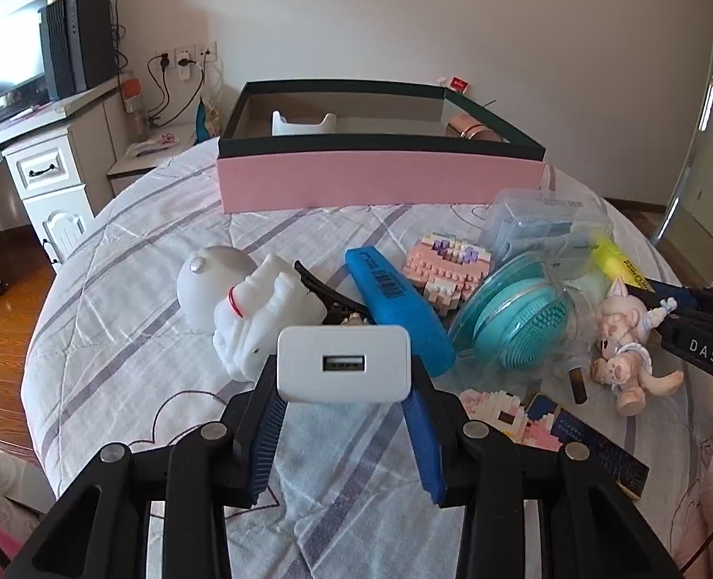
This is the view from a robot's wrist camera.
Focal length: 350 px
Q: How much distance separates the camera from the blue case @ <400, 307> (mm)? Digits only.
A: 157
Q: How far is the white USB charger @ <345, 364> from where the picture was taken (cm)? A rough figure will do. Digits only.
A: 10
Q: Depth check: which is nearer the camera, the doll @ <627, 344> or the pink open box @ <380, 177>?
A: doll
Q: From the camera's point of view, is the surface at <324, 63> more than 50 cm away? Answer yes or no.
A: Yes.
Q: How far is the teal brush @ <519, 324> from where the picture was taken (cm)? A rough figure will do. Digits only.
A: 13
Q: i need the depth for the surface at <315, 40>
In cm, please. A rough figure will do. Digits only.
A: 111
